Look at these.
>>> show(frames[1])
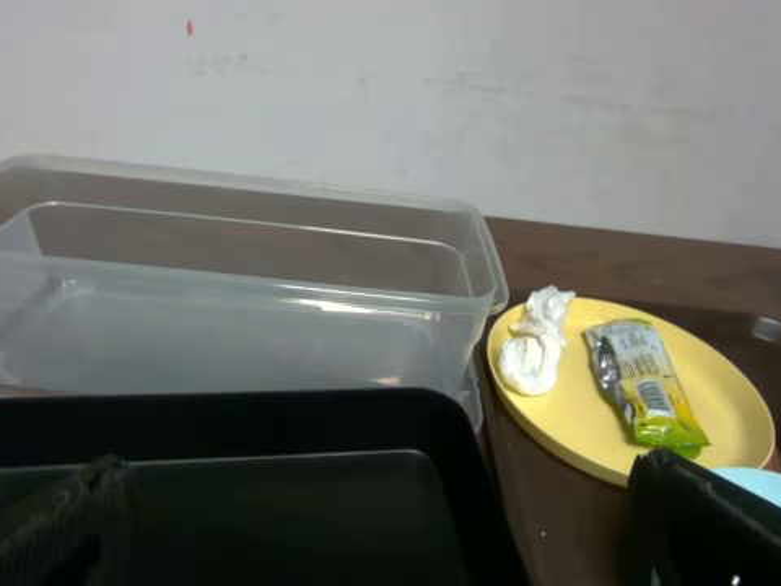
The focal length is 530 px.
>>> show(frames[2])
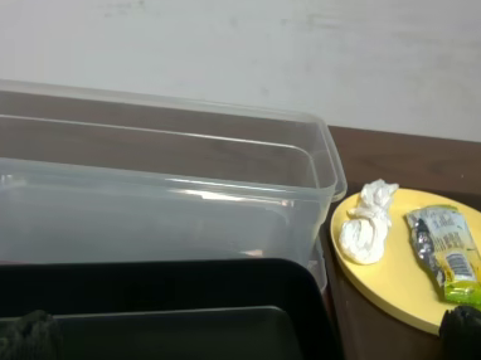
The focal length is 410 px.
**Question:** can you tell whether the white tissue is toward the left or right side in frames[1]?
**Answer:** right

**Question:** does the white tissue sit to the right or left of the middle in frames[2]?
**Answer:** right

